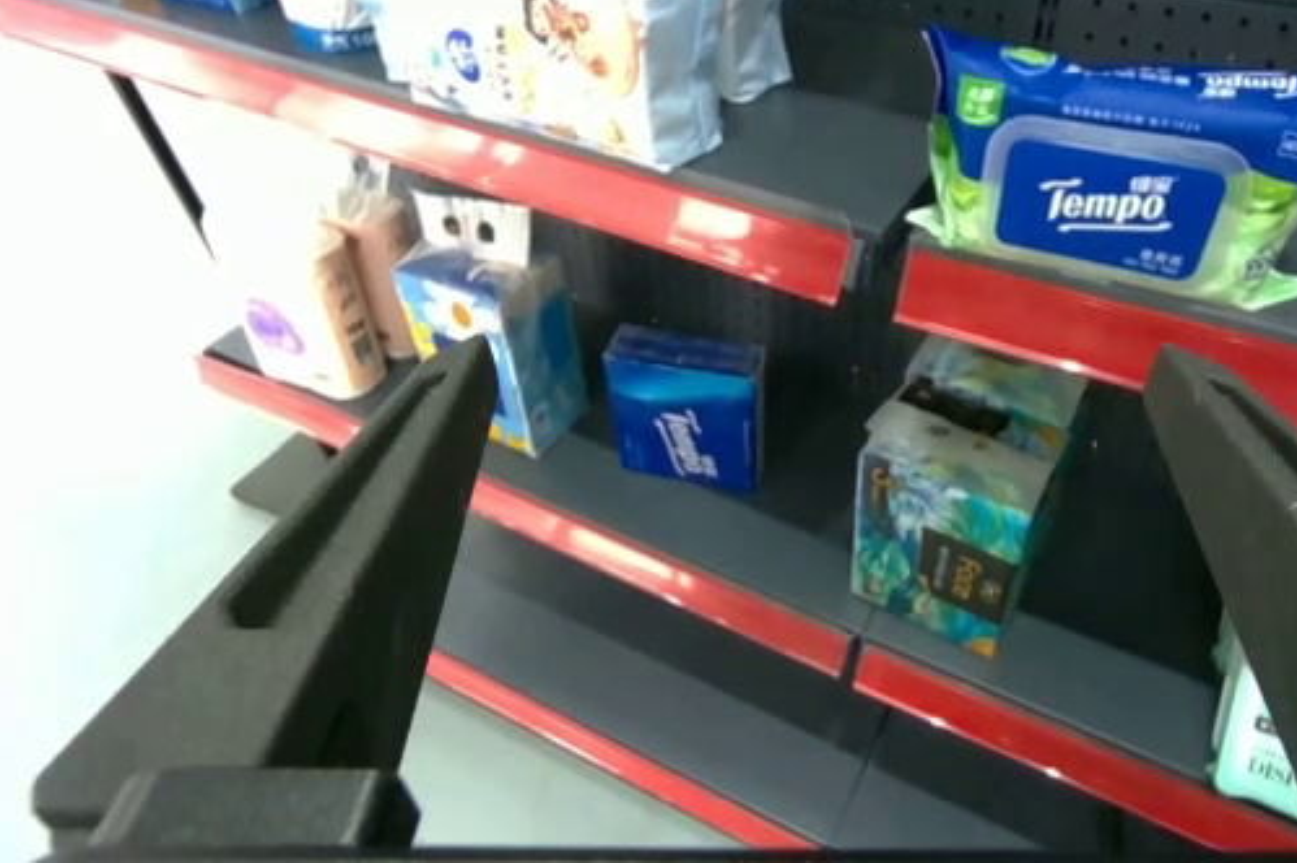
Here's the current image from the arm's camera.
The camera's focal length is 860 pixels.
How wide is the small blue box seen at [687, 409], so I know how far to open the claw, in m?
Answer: Around 0.158 metres across.
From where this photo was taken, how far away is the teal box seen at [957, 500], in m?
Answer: Around 0.629 metres.
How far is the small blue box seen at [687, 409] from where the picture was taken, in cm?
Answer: The depth is 84.0 centimetres.
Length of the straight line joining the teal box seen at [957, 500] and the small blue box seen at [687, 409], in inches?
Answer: approx 12.2 inches
